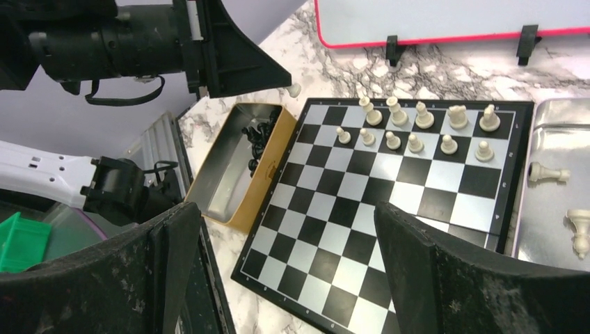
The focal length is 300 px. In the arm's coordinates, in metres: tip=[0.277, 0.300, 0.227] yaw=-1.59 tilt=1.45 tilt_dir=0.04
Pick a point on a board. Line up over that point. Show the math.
Board: at (310, 264)
Spot straight below the gripper: (389, 281)
Gap right in the picture ~ -0.087 m
Gap up in the picture ~ 0.029 m
Picture right, in the arm's axes = (cos(yaw), sin(yaw)) = (cos(-1.59), sin(-1.59)) = (-0.019, -1.000)
Picture up, in the arm's axes = (-sin(yaw), cos(yaw)) = (1.000, -0.019)
Move = gap right * picture right + gap up * picture up = -0.087 * (-0.019, -1.000) + 0.029 * (1.000, -0.019) = (0.031, 0.086) m
Target = tip + move = (0.277, 0.300) + (0.031, 0.086) = (0.308, 0.386) m
Length of the move = sqrt(0.031**2 + 0.086**2) = 0.091 m
Lined up before moving (within 0.02 m)? 0.091 >= 0.02, so no
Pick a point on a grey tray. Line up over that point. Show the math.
Grey tray: at (560, 136)
Spot straight below the gripper: (389, 281)
Gap right in the picture ~ 0.180 m
Gap up in the picture ~ 0.112 m
Picture right, in the arm's axes = (cos(yaw), sin(yaw)) = (cos(-1.59), sin(-1.59)) = (-0.019, -1.000)
Picture up, in the arm's axes = (-sin(yaw), cos(yaw)) = (1.000, -0.019)
Move = gap right * picture right + gap up * picture up = 0.180 * (-0.019, -1.000) + 0.112 * (1.000, -0.019) = (0.109, -0.182) m
Target = tip + move = (0.277, 0.300) + (0.109, -0.182) = (0.386, 0.118) m
Length of the move = sqrt(0.109**2 + (-0.182)**2) = 0.212 m
Lined up before moving (within 0.02 m)? 0.212 >= 0.02, so no
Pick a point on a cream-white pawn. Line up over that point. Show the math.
Cream-white pawn: at (394, 142)
Spot straight below the gripper: (389, 281)
Gap right in the picture ~ 0.033 m
Gap up in the picture ~ 0.147 m
Picture right, in the arm's axes = (cos(yaw), sin(yaw)) = (cos(-1.59), sin(-1.59)) = (-0.019, -1.000)
Picture up, in the arm's axes = (-sin(yaw), cos(yaw)) = (1.000, -0.019)
Move = gap right * picture right + gap up * picture up = 0.033 * (-0.019, -1.000) + 0.147 * (1.000, -0.019) = (0.146, -0.036) m
Target = tip + move = (0.277, 0.300) + (0.146, -0.036) = (0.423, 0.264) m
Length of the move = sqrt(0.146**2 + (-0.036)**2) = 0.150 m
Lined up before moving (within 0.02 m)? 0.150 >= 0.02, so no
